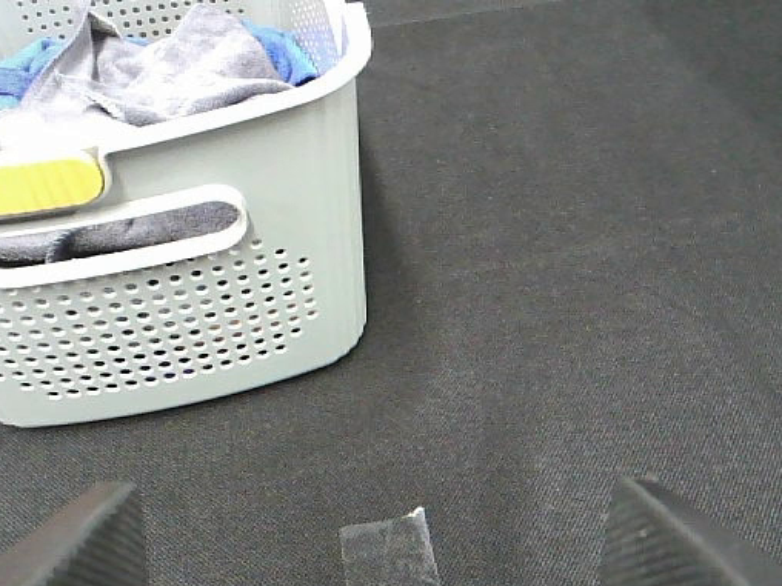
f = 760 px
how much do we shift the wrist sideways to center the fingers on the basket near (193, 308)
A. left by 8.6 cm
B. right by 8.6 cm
A.
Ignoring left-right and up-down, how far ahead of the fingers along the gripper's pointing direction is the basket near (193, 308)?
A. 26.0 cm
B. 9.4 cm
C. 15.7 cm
A.
